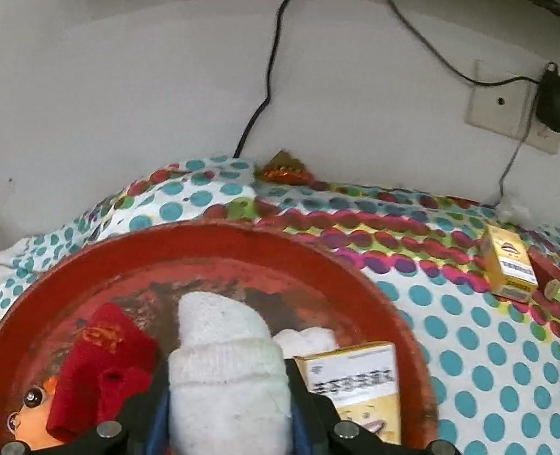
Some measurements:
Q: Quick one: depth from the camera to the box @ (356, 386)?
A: 0.148m.
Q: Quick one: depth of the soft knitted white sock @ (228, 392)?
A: 0.084m.
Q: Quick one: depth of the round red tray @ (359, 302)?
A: 0.246m.
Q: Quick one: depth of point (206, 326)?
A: 0.102m.
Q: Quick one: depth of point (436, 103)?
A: 0.354m.
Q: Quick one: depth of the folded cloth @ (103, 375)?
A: 0.136m.
